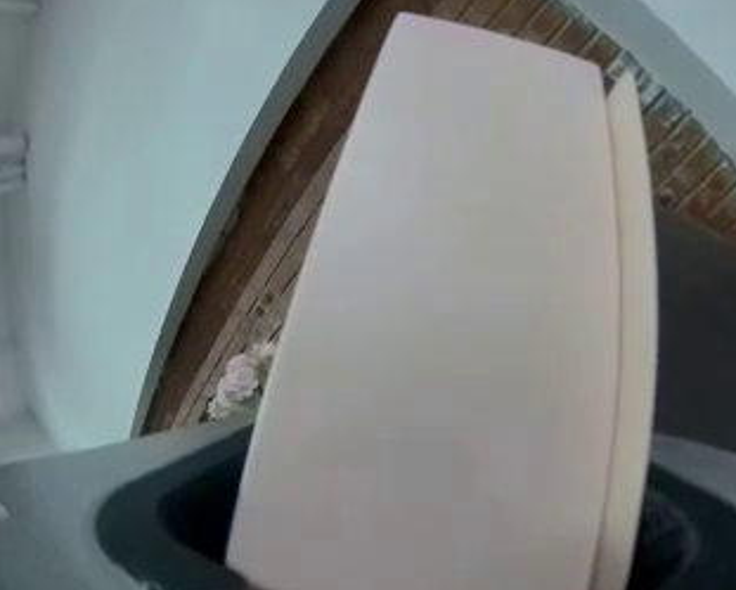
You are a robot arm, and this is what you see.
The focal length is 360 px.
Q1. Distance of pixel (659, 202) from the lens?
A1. 56.9 centimeters

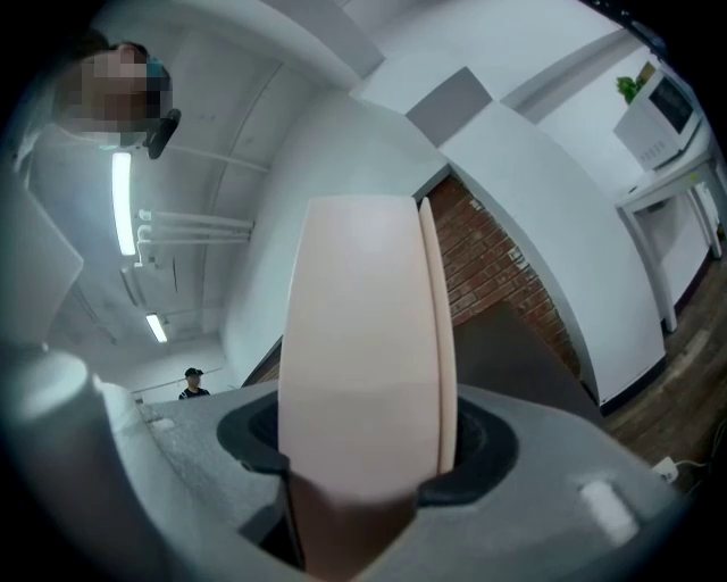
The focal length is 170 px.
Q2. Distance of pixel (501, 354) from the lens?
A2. 37.9 centimeters

